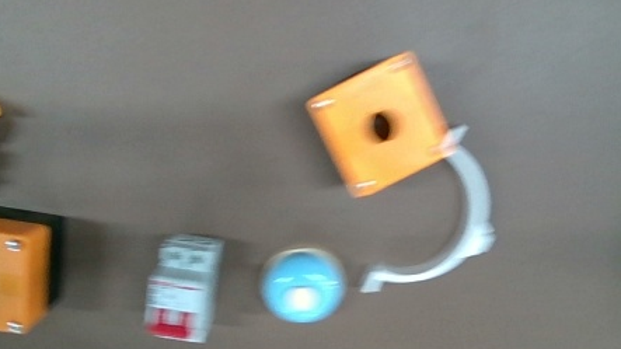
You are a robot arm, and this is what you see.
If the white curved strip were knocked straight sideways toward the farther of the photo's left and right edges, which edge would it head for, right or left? left
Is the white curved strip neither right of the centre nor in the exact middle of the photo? no
